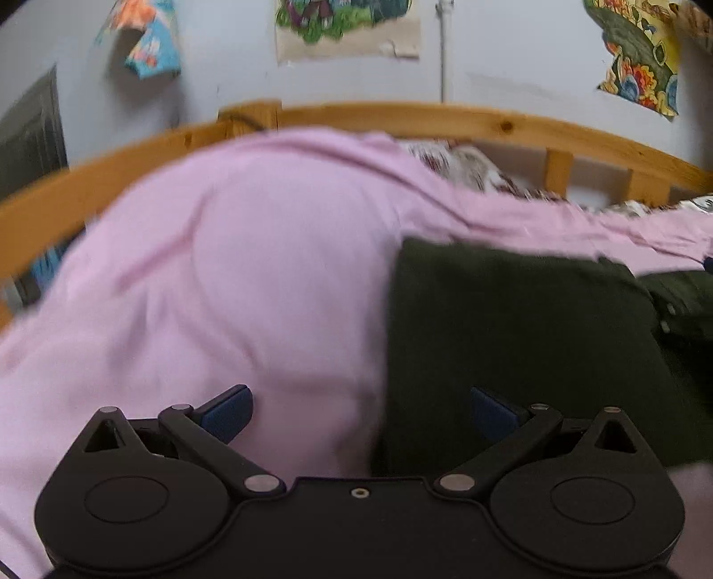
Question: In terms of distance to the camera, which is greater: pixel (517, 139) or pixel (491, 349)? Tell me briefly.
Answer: Pixel (517, 139) is the more distant one.

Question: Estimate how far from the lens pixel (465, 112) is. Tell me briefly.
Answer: Estimated at 46.6 cm.

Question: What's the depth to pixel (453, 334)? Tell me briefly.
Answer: 22.9 cm.

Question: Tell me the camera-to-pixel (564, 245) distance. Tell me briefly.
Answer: I'd estimate 38.8 cm.

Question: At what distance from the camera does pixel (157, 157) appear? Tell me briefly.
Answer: It's roughly 32.6 cm from the lens.

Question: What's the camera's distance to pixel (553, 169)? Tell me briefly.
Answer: Its depth is about 48.6 cm.

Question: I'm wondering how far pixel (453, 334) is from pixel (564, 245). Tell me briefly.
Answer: Around 28.4 cm, point to point.

